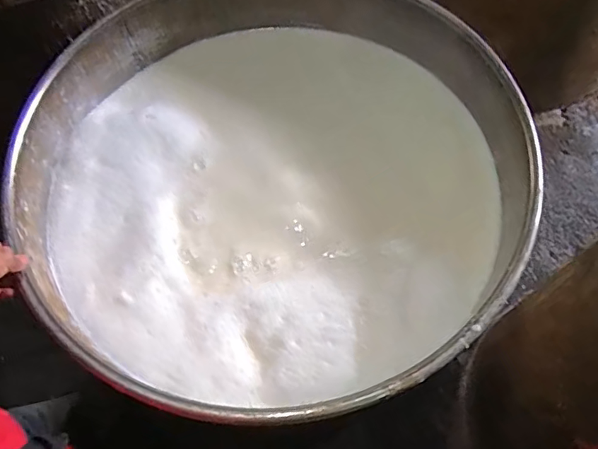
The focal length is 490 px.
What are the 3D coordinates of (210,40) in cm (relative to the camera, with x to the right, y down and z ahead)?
(-17.8, -36.6, 97.6)

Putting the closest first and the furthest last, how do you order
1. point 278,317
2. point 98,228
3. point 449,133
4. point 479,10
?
point 278,317, point 98,228, point 449,133, point 479,10

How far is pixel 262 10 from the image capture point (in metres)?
0.973

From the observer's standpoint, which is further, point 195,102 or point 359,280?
point 195,102

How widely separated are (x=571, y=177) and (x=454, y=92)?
964mm

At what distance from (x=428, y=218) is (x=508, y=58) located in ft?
3.413

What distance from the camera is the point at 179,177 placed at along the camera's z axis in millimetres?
833

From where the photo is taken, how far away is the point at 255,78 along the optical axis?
3.003ft

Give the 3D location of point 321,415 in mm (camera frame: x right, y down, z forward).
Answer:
(25, 221, 561)

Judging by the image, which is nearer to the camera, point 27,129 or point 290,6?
point 27,129

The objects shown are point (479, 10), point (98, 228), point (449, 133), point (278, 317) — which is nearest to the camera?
point (278, 317)

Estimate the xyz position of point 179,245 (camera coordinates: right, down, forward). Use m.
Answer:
(-0.192, 0.033, 0.775)

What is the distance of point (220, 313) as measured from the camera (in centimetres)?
73.2

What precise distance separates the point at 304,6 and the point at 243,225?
0.484 metres

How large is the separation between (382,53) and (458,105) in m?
0.168

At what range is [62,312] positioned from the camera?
26.82 inches

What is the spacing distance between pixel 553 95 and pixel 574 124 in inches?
4.92

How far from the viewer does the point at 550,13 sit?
1.555 m

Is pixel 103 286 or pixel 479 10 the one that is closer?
pixel 103 286

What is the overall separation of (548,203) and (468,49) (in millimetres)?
951

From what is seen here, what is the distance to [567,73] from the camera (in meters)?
1.693

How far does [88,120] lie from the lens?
0.882m

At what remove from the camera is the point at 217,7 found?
0.923 metres
